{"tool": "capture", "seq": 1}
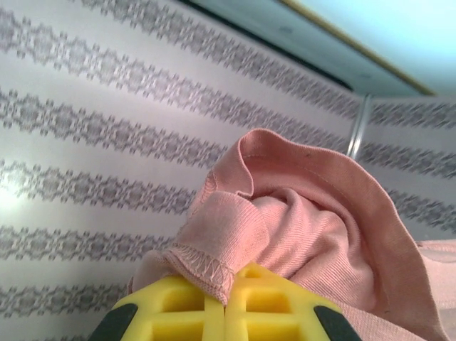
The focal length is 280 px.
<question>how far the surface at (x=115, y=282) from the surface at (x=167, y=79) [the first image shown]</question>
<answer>512 mm</answer>
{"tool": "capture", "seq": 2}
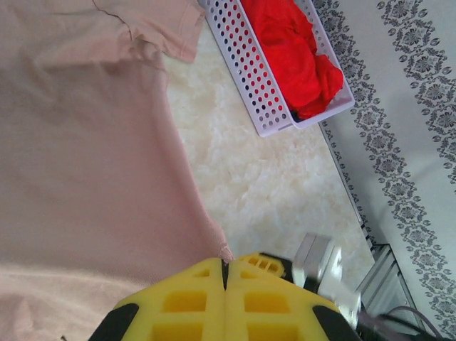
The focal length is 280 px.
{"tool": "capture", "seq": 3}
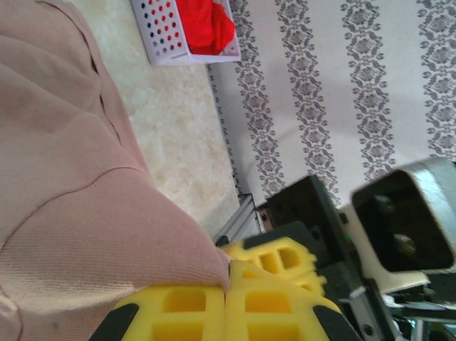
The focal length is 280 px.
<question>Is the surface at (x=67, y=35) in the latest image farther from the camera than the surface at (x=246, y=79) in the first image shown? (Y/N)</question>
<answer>N</answer>
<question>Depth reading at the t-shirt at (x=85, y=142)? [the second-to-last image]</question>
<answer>322 mm</answer>
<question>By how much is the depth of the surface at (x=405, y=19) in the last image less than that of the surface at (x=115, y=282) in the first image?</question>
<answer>134 mm</answer>
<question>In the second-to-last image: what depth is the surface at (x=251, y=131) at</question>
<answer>495 mm</answer>
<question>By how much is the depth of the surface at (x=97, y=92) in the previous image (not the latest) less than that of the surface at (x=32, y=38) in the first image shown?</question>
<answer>176 mm</answer>
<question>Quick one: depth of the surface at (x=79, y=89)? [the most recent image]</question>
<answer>309 mm</answer>
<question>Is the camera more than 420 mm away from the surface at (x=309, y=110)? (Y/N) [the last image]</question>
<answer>Y</answer>
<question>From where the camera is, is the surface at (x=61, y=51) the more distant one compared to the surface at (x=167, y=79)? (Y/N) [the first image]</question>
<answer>N</answer>
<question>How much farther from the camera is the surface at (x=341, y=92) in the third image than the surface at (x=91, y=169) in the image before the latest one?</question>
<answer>330 mm</answer>
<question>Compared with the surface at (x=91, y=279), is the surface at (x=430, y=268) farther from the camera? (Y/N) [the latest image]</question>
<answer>Y</answer>
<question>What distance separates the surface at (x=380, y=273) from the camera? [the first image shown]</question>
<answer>141 mm</answer>
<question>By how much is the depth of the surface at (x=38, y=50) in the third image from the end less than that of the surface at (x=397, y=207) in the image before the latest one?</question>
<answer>134 mm</answer>
